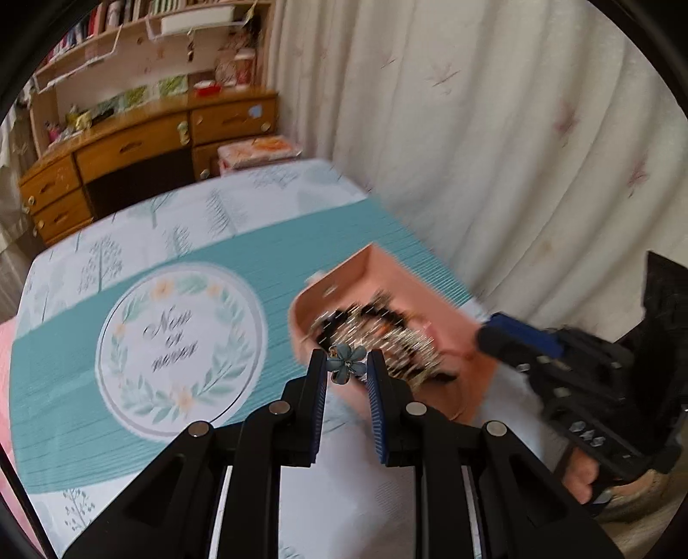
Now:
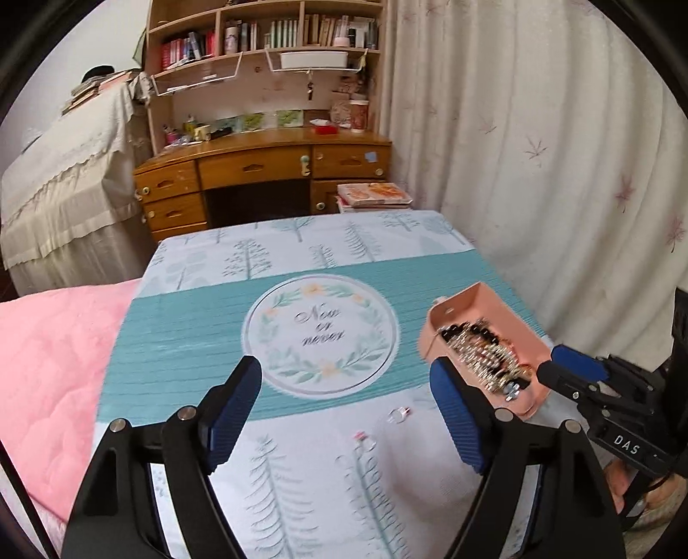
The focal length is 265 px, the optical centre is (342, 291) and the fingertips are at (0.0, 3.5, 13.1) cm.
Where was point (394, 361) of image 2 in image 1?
[261, 374]
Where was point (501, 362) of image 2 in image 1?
[411, 355]
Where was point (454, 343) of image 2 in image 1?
[341, 336]
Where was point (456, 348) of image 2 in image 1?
[345, 344]
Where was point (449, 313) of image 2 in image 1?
[330, 294]
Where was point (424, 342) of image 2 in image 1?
[296, 342]
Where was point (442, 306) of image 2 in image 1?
[319, 287]
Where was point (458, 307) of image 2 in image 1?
[344, 282]
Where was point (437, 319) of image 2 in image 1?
[312, 306]
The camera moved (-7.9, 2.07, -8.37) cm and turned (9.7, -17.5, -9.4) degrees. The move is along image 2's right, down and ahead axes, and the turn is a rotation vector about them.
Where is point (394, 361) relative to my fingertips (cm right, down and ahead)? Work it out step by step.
Match in image 1: (261, 374)
Lens distortion: too large to triangulate
Depth ≈ 29.9 cm
Right of the camera ≈ 6.0 cm
Down from the camera ≈ 8.2 cm
From the fingertips = (right, down, depth) - fingertips = (6.0, 8.2, 29.9) - (0.0, 3.5, 13.1) = (6.0, 4.7, 16.8) cm
Between the fingers? no
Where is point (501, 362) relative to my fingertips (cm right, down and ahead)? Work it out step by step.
Match in image 1: (411, 355)
Lens distortion: too large to triangulate
Depth ≈ 26.4 cm
Right of the camera ≈ 18.7 cm
Down from the camera ≈ 8.3 cm
From the fingertips = (right, down, depth) - fingertips = (18.7, 8.3, 26.4) - (0.0, 3.5, 13.1) = (18.7, 4.8, 13.3) cm
Between the fingers? no
